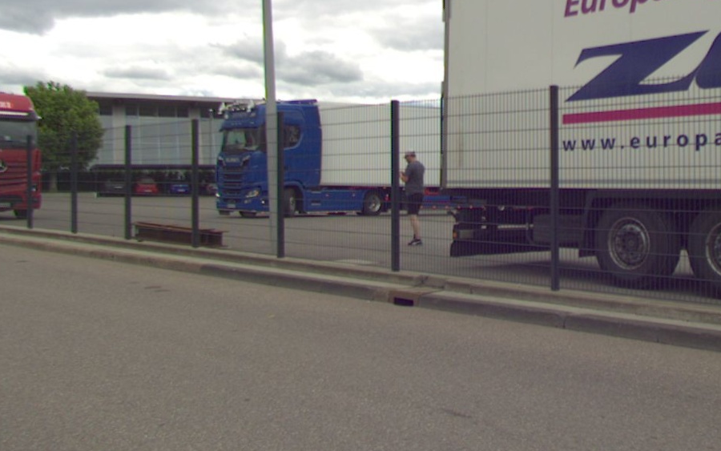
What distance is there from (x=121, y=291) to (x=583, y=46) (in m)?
6.67

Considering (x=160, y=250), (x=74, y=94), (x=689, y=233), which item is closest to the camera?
(x=689, y=233)

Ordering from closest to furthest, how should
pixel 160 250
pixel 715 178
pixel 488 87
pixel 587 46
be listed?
pixel 715 178, pixel 587 46, pixel 488 87, pixel 160 250

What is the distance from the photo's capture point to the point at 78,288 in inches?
460

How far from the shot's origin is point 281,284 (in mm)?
10997

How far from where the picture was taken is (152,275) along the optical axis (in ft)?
42.0

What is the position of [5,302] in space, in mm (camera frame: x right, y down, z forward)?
(-4221, 877, 10677)

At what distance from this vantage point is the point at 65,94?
68384 mm

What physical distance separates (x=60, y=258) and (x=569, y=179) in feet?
34.3

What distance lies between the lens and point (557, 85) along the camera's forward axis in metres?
9.61

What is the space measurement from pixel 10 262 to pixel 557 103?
10.8m

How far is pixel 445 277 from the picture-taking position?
9522 mm

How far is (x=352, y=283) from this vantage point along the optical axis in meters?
10.2

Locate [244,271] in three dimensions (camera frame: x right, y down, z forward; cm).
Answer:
(-156, 62, 1174)

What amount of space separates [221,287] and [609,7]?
6.18 m

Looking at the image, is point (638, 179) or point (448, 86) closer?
point (638, 179)

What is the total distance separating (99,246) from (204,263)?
13.7 ft

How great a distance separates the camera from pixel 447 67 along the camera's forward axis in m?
11.2

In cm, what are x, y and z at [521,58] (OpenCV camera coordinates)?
(208, -210, 1009)

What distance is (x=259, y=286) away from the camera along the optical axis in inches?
444

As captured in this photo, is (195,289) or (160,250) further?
(160,250)

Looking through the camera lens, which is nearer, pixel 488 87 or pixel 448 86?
pixel 488 87

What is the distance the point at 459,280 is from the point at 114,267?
742cm
